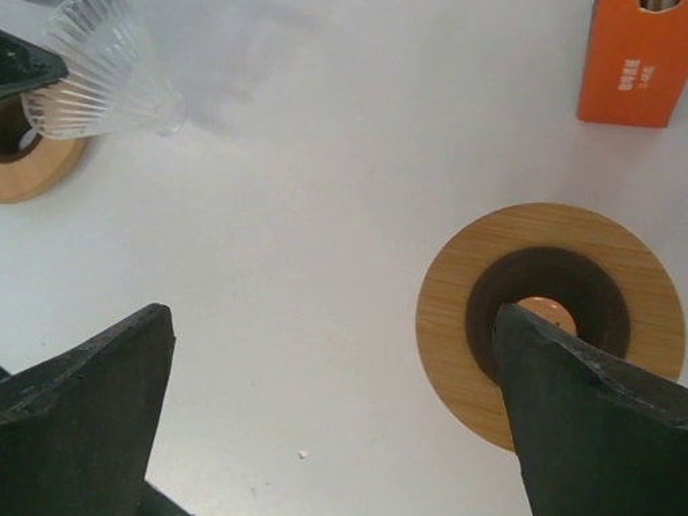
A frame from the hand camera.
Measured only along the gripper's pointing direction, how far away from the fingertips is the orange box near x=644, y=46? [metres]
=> 0.189 metres
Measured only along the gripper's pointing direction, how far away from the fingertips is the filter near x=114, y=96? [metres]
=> 0.232 metres
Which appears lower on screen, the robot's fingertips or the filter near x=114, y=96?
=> The robot's fingertips
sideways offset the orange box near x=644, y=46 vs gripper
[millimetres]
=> Right 160 millimetres
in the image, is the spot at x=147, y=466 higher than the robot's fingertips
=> No
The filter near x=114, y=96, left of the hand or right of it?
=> Left
